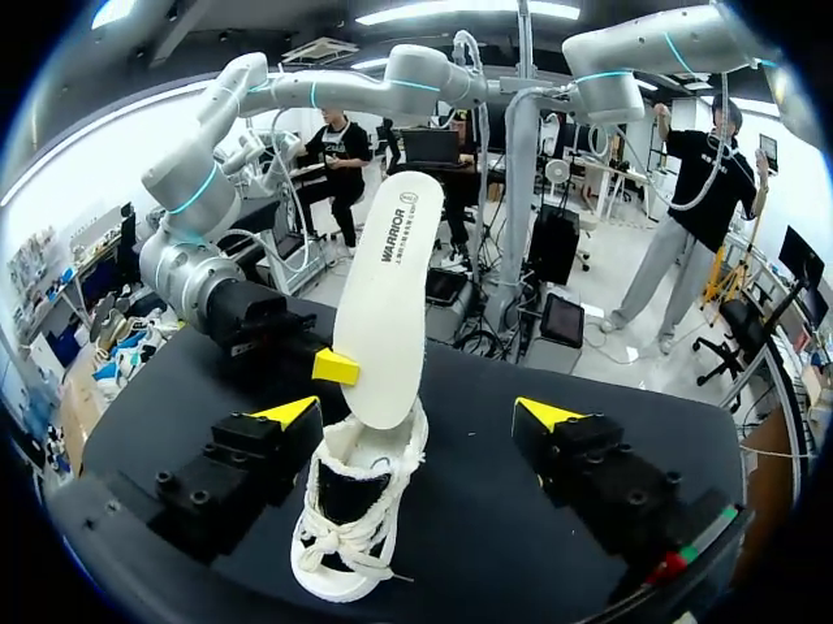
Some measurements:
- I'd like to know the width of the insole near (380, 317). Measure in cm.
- I'd estimate 7.6 centimetres.
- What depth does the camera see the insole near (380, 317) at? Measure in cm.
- Approximately 23.7 centimetres.
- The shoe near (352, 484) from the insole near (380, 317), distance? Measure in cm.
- It's about 14.0 centimetres.
